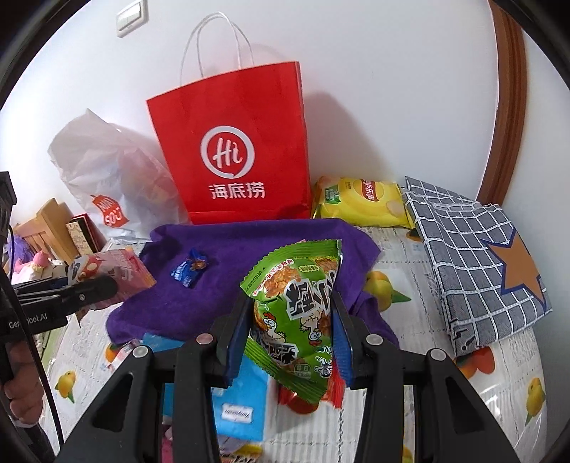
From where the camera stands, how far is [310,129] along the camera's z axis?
0.376 meters

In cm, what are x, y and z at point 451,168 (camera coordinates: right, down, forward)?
(37.5, -17.0, 38.5)

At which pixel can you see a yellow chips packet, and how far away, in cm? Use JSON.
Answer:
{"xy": [360, 203], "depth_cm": 36.2}

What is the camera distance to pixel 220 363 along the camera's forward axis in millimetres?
67

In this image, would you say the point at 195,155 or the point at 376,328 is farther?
the point at 195,155

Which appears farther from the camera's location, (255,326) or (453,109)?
(453,109)

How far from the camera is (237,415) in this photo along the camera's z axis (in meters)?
0.138

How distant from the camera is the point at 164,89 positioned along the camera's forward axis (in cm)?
31.2

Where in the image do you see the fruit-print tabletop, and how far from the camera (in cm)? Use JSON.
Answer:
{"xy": [437, 329], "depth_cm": 22.0}

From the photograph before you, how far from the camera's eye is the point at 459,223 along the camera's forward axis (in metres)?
0.331

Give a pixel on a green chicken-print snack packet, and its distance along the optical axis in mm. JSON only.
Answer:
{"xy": [297, 313], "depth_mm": 94}

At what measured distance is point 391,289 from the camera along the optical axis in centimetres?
27.7

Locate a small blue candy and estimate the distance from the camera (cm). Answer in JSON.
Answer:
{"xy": [188, 270], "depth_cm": 31.6}

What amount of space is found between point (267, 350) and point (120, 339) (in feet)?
0.948

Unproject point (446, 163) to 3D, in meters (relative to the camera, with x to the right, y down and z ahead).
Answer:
(0.356, -0.179, 0.379)

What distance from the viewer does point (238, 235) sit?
14.43 inches

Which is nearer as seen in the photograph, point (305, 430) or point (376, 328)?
point (305, 430)

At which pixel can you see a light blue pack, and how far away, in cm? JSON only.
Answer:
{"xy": [238, 402], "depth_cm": 14.6}

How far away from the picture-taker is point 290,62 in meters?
0.189

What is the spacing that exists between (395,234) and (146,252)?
43.6 centimetres

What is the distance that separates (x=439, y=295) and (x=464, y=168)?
35.1cm

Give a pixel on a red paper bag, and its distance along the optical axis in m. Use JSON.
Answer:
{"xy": [232, 156], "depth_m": 0.292}

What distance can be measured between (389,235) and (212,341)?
0.349 m
